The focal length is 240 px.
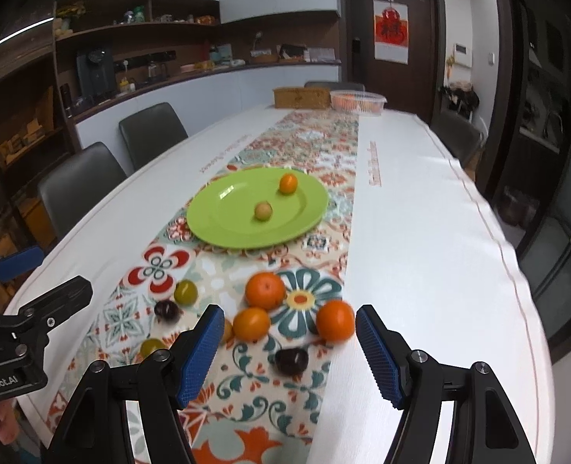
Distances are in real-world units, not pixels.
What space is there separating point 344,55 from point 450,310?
7.410ft

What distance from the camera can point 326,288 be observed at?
0.252 m

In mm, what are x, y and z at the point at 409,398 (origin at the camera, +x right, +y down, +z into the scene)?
(39, 52, 54)

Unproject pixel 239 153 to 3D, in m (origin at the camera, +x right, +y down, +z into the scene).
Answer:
(-0.118, -0.202, 0.580)

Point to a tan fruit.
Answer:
[264,211]

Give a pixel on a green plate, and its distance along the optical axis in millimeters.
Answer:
(229, 217), 356 millimeters

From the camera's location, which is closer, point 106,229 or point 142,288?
point 142,288

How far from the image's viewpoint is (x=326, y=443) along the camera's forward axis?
130mm

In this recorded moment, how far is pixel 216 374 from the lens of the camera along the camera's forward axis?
18.3 centimetres

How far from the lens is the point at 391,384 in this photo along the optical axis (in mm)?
64

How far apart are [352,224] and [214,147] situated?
0.497 m

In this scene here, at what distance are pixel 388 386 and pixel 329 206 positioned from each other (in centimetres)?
31.9

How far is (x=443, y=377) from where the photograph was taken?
6.0cm

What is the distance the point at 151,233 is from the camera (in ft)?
1.147

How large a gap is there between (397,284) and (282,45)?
7.617 ft

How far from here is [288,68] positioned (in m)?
1.670

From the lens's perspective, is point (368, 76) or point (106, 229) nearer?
point (106, 229)

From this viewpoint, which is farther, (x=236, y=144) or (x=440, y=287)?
(x=236, y=144)

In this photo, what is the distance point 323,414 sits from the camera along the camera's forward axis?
150mm
